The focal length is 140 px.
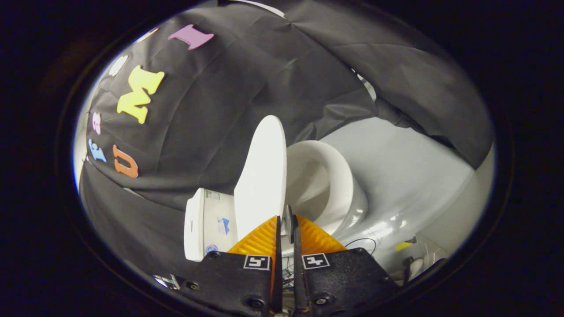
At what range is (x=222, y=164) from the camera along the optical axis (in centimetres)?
104.1

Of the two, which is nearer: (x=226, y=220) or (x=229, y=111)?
(x=226, y=220)

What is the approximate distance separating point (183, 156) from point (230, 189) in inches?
23.70

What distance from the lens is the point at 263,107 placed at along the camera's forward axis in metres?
0.816

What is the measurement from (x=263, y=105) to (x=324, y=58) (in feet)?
1.624

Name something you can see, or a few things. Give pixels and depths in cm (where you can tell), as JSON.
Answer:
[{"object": "thin black cable", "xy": [375, 244]}, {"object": "tank", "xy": [207, 224], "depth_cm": 42.0}, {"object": "white toilet lid", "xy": [260, 176]}]

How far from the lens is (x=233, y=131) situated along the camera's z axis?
873 millimetres

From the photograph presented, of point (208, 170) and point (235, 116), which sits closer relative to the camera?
point (235, 116)

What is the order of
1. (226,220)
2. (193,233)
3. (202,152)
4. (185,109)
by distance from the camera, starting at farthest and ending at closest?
(202,152)
(185,109)
(226,220)
(193,233)

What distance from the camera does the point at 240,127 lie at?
0.867 metres

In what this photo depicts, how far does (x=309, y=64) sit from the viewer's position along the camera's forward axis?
0.601m

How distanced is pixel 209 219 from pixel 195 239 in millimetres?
121

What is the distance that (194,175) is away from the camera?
101.0 cm

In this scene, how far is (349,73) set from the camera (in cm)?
60.4

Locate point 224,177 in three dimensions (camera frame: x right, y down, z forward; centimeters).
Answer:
(-53.7, 16.9, 115.0)

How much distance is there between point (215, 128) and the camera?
0.811 m

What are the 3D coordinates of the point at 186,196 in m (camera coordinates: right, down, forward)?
(-1.007, 0.416, 1.131)

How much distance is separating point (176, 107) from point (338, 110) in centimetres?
101.8
